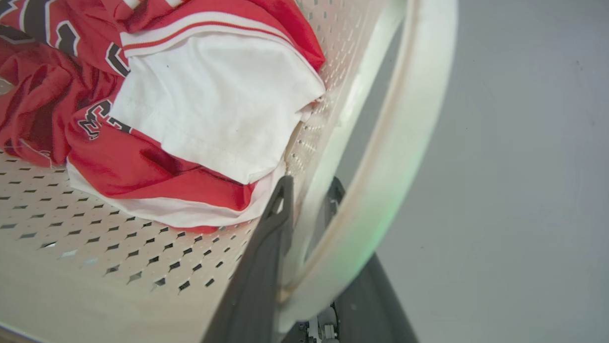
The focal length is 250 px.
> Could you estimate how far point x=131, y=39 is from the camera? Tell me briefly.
Estimated at 18.5 cm.
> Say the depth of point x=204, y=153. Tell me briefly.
Roughly 19.5 cm from the viewpoint.
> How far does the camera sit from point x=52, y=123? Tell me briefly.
Approximately 19.9 cm.
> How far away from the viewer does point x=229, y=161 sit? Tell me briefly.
It's roughly 20.2 cm from the lens.
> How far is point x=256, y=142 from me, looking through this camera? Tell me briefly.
It's 20.2 cm away.
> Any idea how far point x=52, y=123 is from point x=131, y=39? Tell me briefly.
roughly 10.1 cm
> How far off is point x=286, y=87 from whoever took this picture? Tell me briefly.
I'd say 19.8 cm.
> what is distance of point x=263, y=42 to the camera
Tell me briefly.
About 18.5 cm from the camera.
